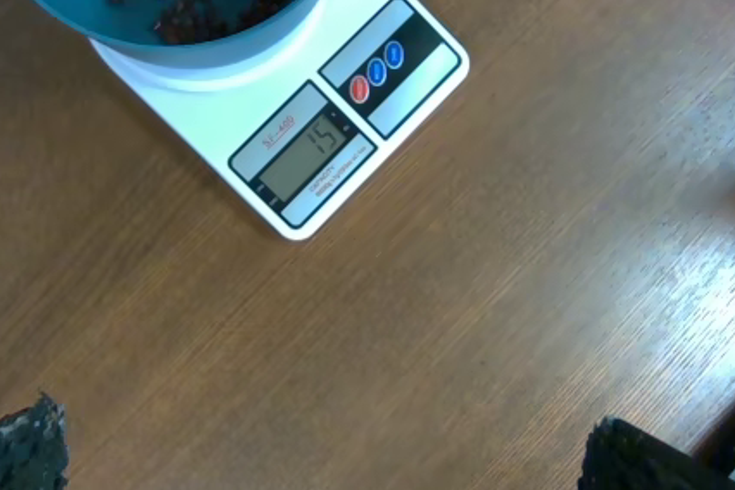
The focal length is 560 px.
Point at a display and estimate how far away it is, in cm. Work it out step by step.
Location: (320, 140)
Edge pixels: (271, 190), (334, 126)
Size in pixels = √((334 - 271)² + (190 - 126)²) = 90 px
Actual size ≈ 5.1 cm
Depth = focal length · actual size / size in pixels = 560 · 5.1 / 90 = 31.7 cm
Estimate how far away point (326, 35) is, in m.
0.321
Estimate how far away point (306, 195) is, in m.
0.317
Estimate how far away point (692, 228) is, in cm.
33.6
